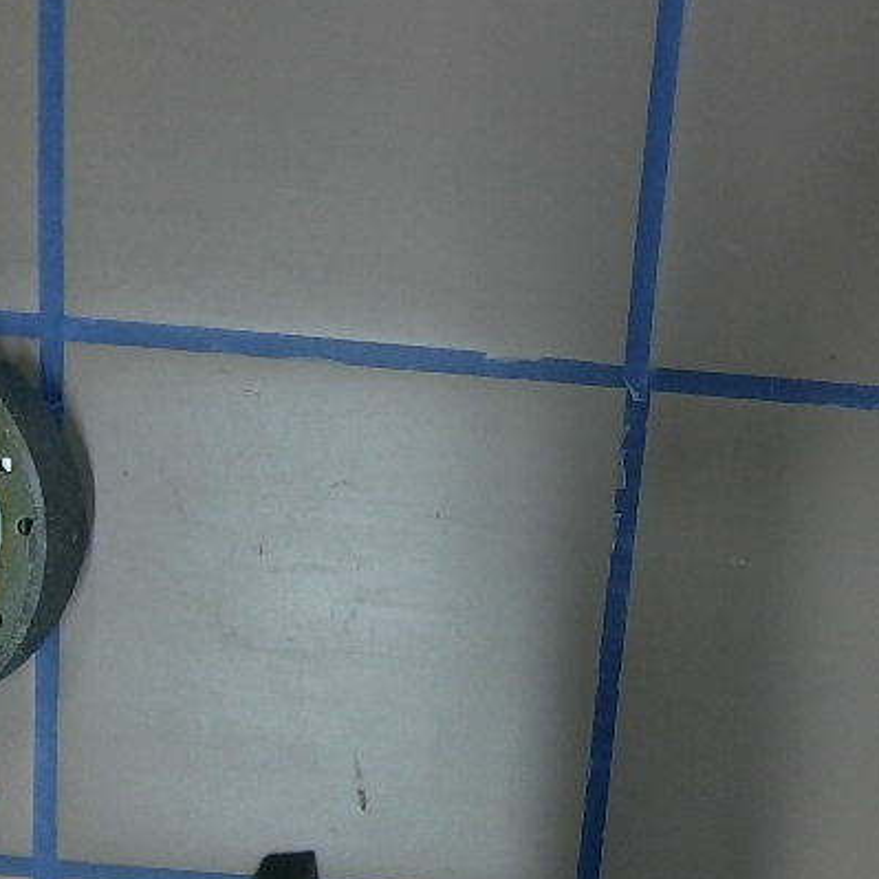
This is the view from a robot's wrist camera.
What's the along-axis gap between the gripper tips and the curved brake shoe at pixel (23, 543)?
About 25.1 cm along the axis.
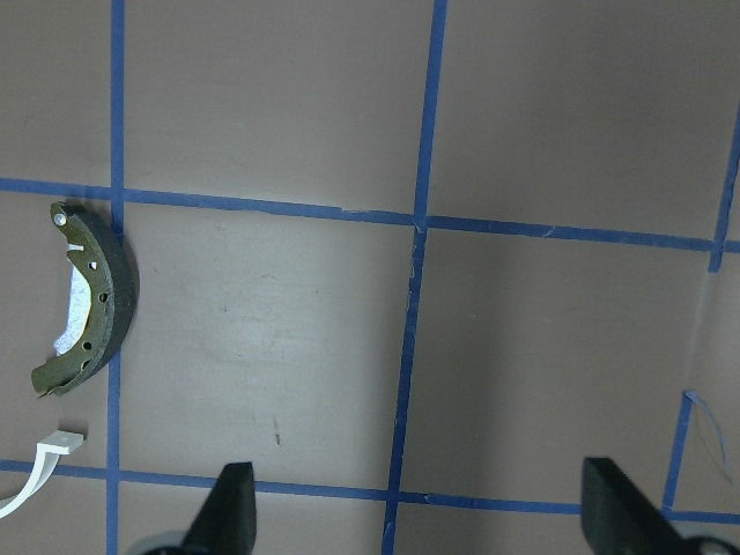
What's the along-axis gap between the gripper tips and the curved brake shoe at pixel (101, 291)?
About 25.5 cm along the axis.
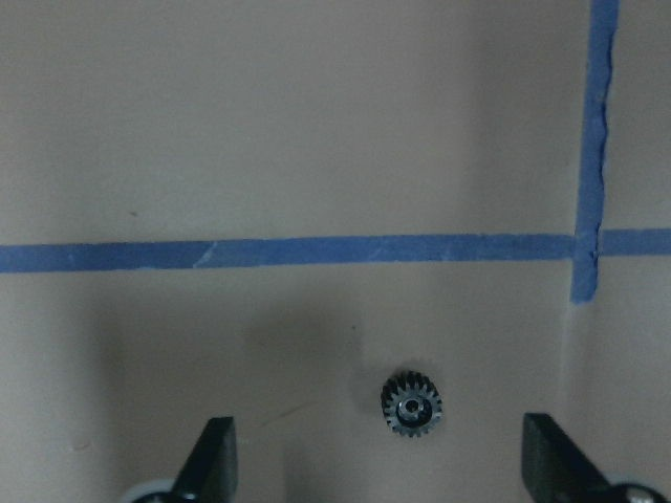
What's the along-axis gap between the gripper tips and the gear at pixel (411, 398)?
About 1.9 cm along the axis.
